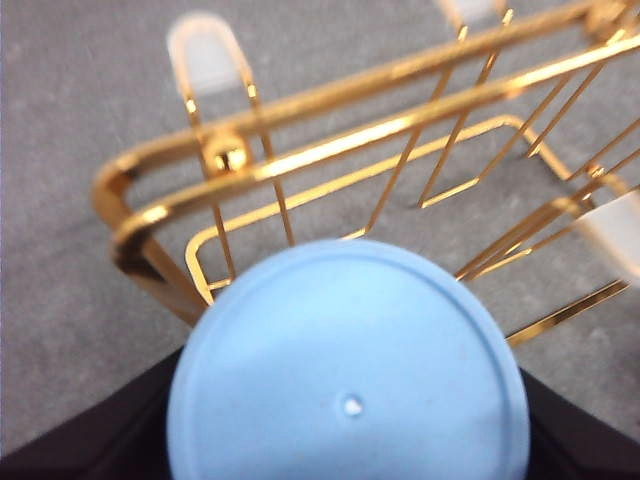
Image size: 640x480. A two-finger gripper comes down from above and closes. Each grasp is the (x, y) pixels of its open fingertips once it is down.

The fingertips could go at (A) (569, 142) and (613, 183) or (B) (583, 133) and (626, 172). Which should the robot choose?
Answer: B

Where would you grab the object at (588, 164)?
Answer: [[560, 194], [624, 135]]

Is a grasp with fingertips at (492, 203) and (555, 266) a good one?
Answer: Yes

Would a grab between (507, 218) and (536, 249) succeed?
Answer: Yes

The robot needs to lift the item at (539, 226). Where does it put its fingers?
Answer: [[493, 220], [533, 261]]

